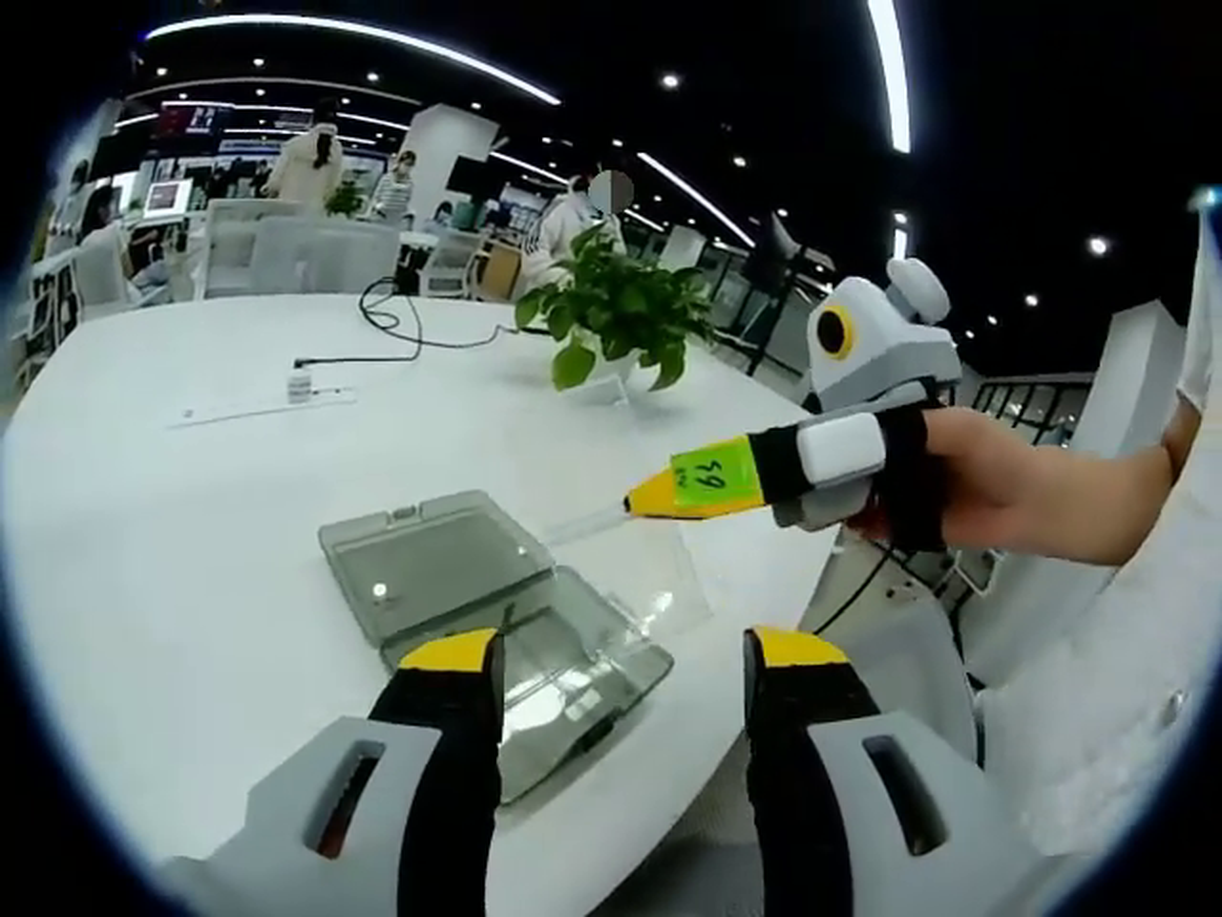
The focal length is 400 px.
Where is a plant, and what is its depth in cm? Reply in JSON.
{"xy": [631, 304], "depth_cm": 61.9}
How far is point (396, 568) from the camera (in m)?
0.26
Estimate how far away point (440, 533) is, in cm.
30.7
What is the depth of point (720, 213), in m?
4.78
